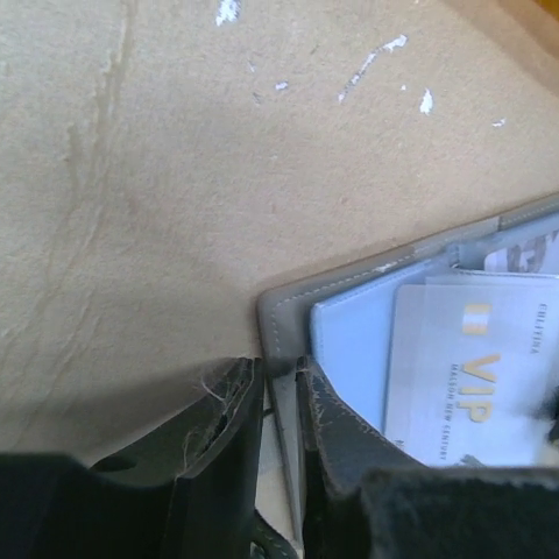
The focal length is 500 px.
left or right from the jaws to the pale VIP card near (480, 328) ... right
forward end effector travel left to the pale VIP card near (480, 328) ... 2.6 centimetres
